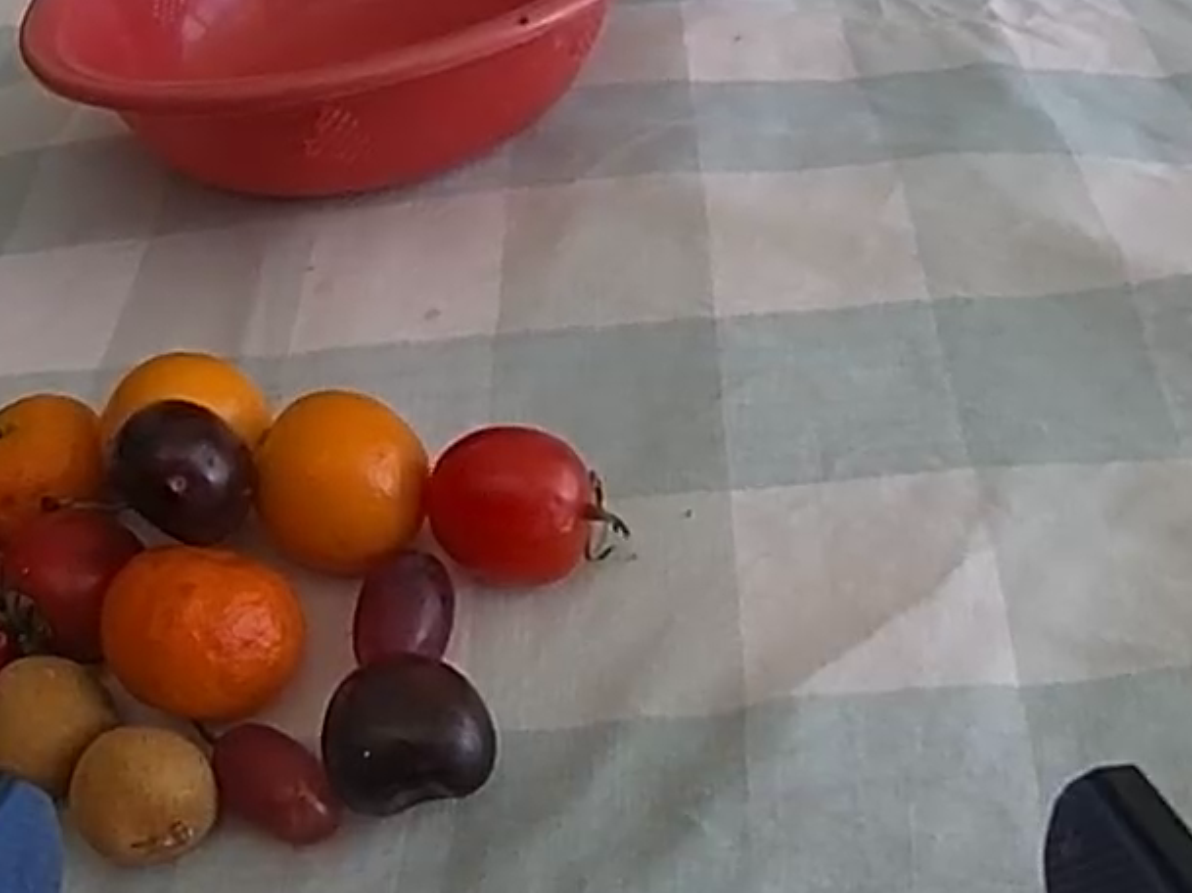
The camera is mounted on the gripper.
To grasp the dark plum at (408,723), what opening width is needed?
1.2 in
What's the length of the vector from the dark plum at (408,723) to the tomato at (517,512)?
1.9 in
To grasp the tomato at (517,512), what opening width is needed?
1.2 in
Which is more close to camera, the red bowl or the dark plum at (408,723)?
the dark plum
